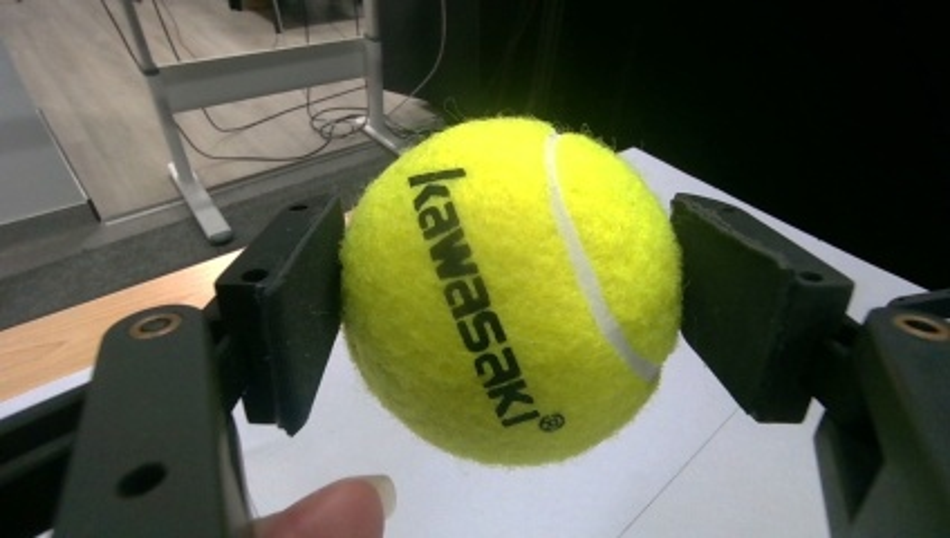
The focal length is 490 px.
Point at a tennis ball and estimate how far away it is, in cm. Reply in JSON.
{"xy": [509, 252], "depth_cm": 8.2}
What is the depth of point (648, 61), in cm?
133.1
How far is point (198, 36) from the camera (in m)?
3.01
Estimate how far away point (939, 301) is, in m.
0.35
